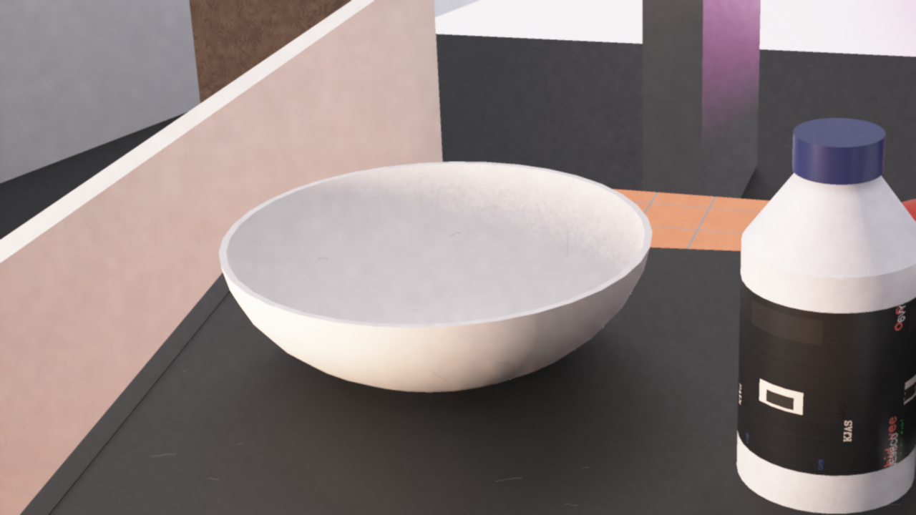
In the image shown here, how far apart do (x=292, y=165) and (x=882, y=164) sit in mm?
876

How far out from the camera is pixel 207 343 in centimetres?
74.3

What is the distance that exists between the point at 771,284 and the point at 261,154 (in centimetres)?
81.6

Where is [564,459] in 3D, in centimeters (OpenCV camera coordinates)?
(3.9, 7.5, 63.7)

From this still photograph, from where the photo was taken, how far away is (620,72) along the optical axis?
4950 millimetres

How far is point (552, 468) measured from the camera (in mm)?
631

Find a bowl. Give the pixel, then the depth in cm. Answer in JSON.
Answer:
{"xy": [436, 271], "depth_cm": 77.7}

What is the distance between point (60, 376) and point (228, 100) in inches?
11.29

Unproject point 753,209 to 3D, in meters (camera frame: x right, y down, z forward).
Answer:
(0.278, -0.046, 1.628)

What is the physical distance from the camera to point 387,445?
2.141 ft

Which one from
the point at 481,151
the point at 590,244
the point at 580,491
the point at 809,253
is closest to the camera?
the point at 809,253

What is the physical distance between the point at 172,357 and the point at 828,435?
11.30 inches

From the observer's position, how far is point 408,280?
30.47 inches

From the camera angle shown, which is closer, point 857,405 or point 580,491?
point 857,405

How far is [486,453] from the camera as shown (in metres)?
0.644

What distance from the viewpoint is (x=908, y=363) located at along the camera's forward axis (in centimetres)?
58.1

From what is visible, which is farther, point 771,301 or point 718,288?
point 718,288

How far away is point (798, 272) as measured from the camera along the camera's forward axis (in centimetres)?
56.5
